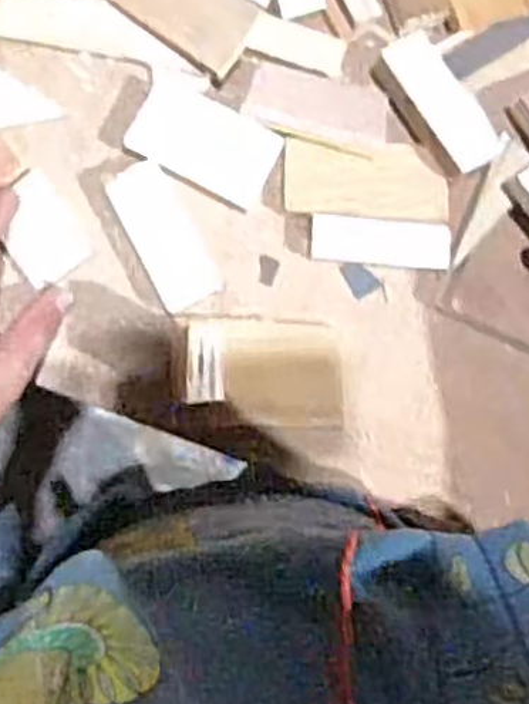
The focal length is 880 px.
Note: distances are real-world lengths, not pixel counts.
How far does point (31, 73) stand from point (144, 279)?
13.5cm

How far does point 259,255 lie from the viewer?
49.0cm

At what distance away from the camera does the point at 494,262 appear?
495 mm

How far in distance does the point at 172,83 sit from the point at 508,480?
11.10 inches

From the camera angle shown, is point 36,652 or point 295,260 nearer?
point 36,652

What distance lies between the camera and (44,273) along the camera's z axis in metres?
0.461

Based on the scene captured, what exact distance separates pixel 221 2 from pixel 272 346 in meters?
0.193

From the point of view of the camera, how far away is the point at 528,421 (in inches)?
20.00

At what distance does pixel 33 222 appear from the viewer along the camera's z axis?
0.459 meters

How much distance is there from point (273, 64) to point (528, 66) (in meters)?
0.151

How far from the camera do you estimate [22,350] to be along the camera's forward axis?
42.8cm

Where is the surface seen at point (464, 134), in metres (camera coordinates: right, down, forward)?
(0.109, -0.122, 0.493)

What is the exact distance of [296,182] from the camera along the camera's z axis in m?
0.483

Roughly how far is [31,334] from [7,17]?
18.3 cm

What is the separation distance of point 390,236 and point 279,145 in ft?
0.257

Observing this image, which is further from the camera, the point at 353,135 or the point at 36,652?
the point at 353,135

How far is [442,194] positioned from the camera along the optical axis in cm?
49.5

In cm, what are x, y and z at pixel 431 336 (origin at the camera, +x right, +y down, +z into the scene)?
(8.9, -1.2, 50.3)

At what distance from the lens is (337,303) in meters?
0.495

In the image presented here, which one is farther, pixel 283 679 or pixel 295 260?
pixel 295 260

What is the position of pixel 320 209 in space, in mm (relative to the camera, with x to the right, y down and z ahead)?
(30, -80, 485)
